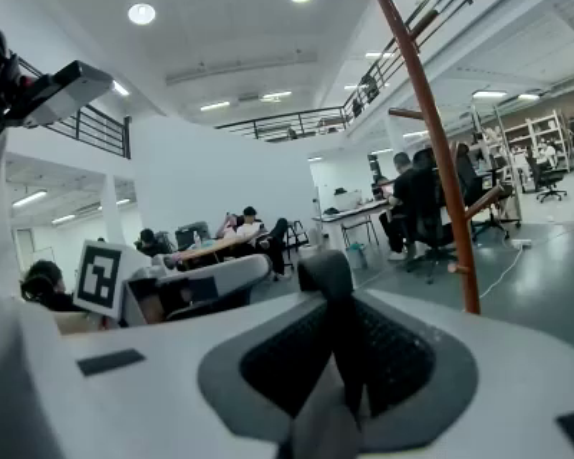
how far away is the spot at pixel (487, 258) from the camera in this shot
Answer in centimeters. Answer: Around 163.2 centimeters.
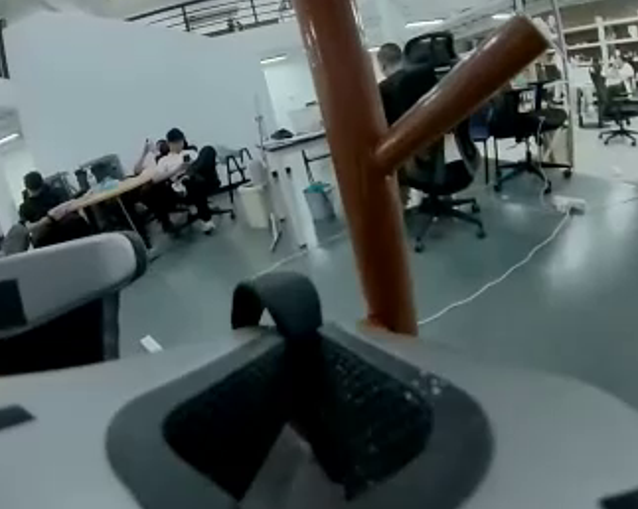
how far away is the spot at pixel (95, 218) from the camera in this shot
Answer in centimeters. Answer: Around 237.3 centimeters.
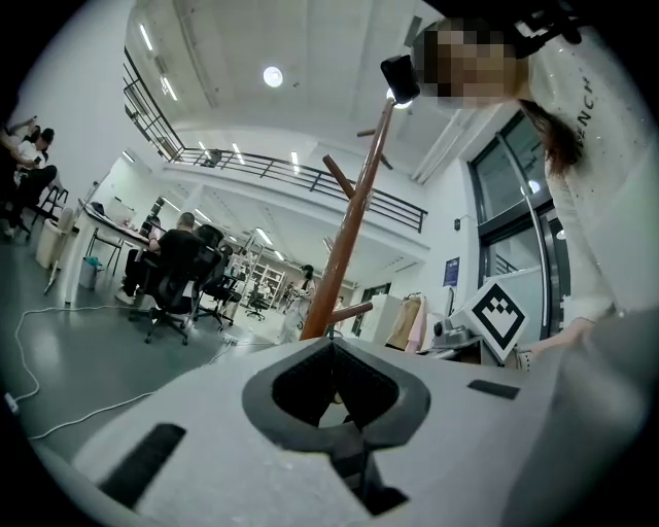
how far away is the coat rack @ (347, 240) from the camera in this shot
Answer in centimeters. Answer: Around 23.5 centimeters.
